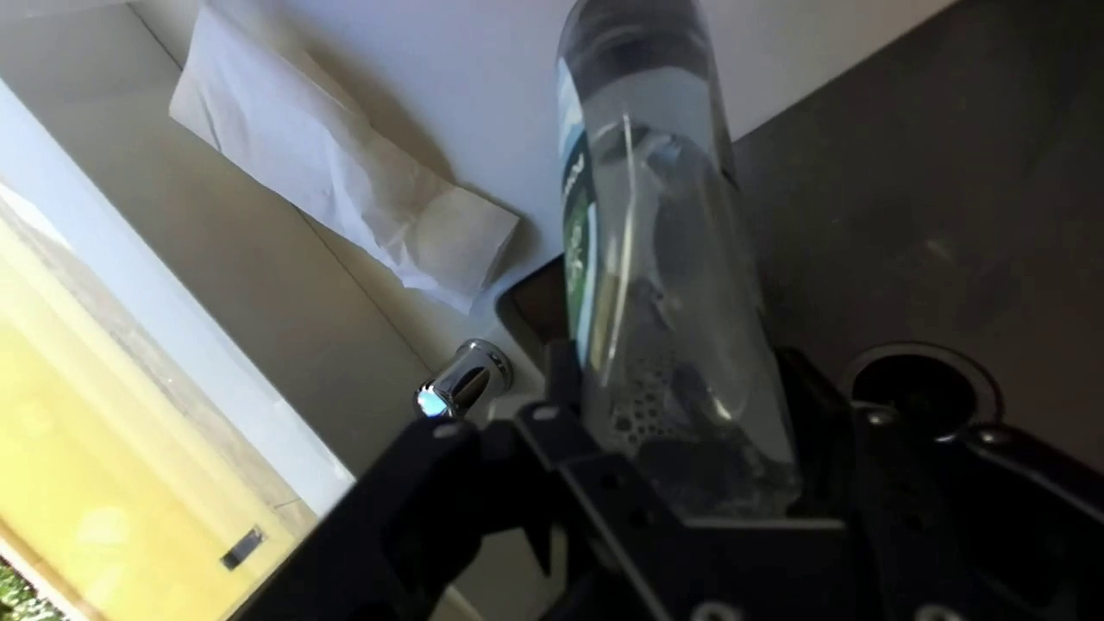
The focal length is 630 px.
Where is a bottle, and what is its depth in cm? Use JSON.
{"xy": [684, 399], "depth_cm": 14.5}
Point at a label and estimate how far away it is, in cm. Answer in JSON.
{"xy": [580, 191], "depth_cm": 17.4}
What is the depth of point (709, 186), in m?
0.163
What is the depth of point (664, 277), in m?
0.155
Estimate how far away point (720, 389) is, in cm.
14.4
